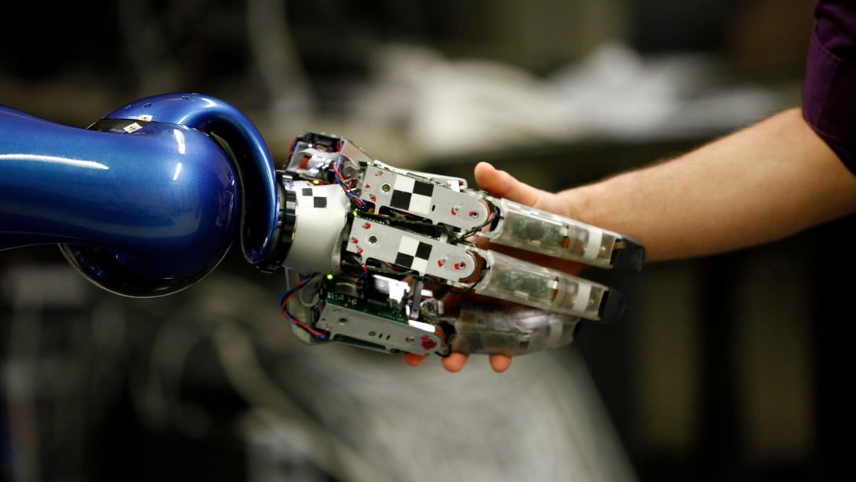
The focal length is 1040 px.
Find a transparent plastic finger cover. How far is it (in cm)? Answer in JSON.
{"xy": [540, 286], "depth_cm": 65.4}
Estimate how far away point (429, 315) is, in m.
0.643
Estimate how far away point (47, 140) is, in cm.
51.9
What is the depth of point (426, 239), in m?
0.608
